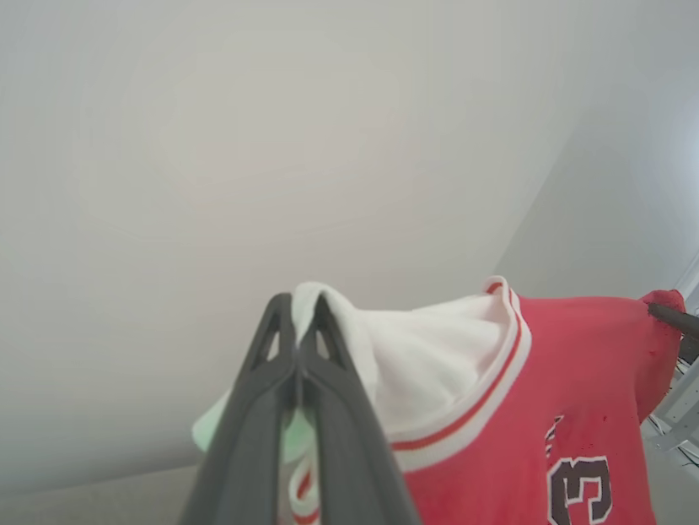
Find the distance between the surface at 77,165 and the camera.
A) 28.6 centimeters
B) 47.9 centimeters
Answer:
A
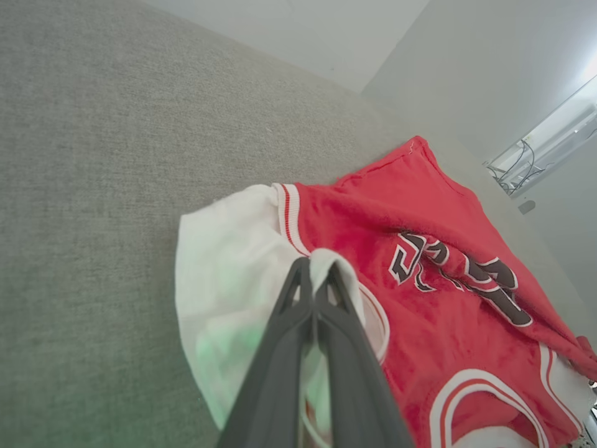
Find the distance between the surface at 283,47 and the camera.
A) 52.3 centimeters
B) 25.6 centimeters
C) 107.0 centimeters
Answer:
A
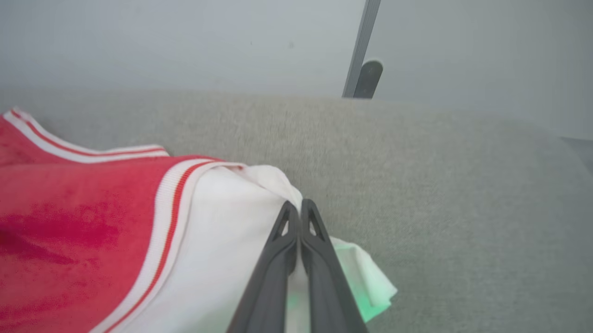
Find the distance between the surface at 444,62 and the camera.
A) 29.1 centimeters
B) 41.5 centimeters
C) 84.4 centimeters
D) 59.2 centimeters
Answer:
B
